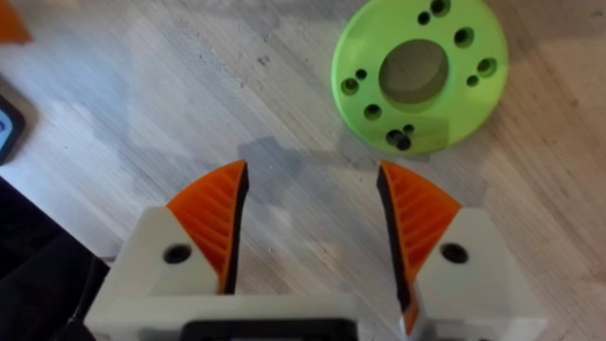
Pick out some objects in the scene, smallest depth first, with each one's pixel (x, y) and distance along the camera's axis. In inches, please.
green plastic disc: [472, 40], 6.8 in
black plastic part: [11, 121], 10.2 in

